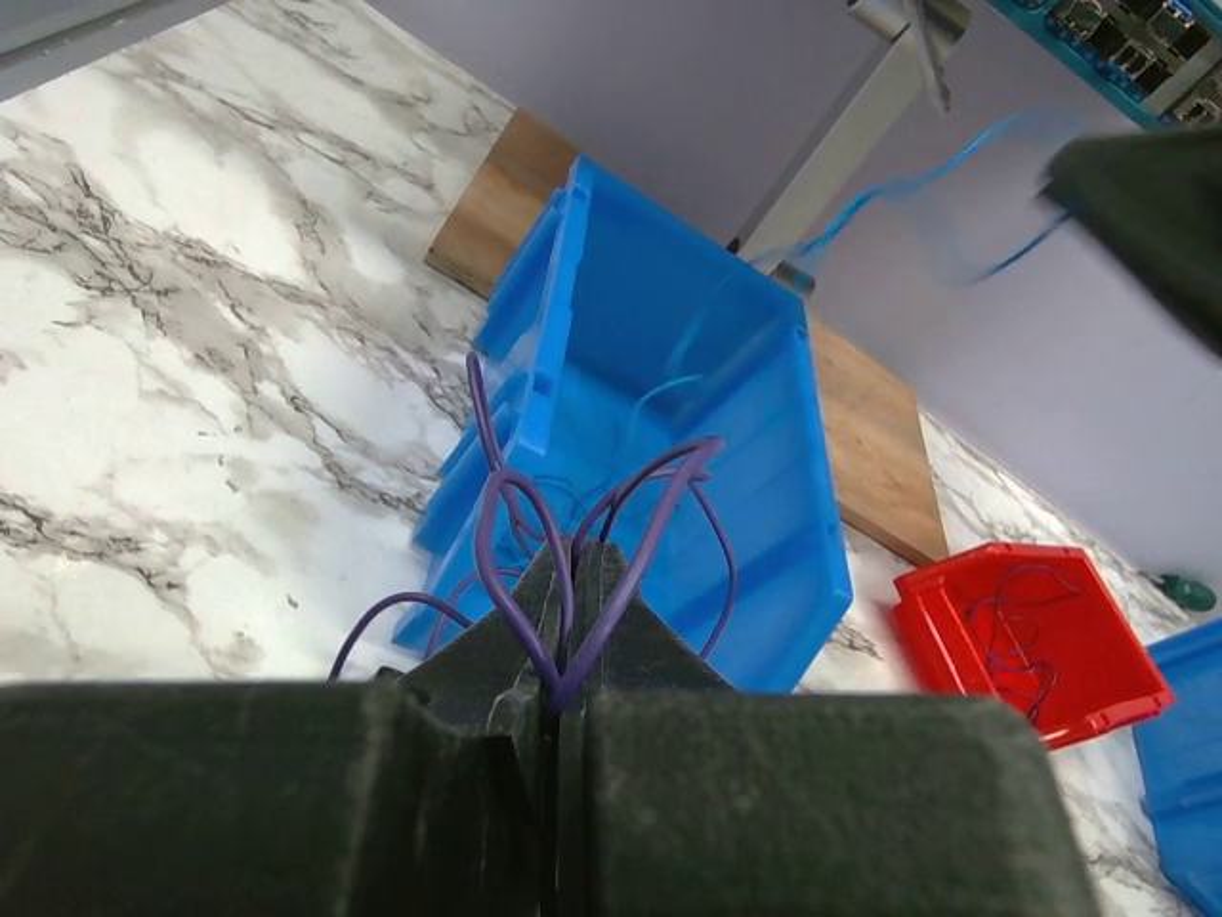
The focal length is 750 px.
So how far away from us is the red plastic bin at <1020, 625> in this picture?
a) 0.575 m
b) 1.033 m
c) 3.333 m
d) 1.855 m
a) 0.575 m
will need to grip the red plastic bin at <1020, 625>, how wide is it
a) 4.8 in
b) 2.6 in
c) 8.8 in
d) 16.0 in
a) 4.8 in
